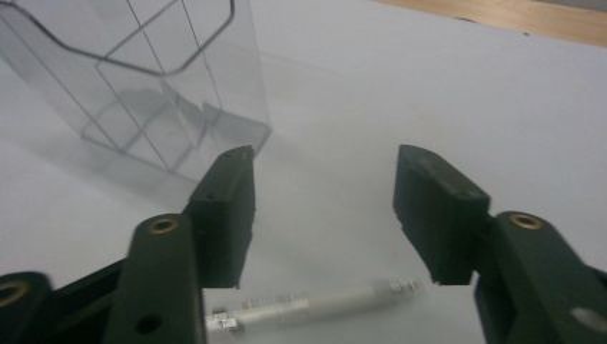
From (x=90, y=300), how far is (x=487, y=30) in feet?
1.057

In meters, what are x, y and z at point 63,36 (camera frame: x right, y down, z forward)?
(-0.143, -0.080, 0.184)

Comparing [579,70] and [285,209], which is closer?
[285,209]

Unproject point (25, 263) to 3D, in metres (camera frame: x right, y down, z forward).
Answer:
(-0.148, 0.049, 0.165)

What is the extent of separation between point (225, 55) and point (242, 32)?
1.8 centimetres

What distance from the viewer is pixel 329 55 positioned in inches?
10.06

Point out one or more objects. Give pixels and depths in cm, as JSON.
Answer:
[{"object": "thin silver pen", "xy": [315, 306], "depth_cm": 14.8}]

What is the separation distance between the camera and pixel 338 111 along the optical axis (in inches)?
8.64

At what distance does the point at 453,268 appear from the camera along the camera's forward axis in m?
0.078

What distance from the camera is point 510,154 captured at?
0.632 ft

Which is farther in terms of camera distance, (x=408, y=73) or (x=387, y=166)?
(x=408, y=73)

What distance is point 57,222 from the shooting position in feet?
0.583

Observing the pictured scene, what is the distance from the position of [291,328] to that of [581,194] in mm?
177

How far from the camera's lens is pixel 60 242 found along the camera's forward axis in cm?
17.1

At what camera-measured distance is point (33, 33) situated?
126mm

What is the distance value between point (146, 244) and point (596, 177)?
0.772 feet

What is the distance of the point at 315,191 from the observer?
0.603 ft

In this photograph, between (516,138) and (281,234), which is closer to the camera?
(281,234)
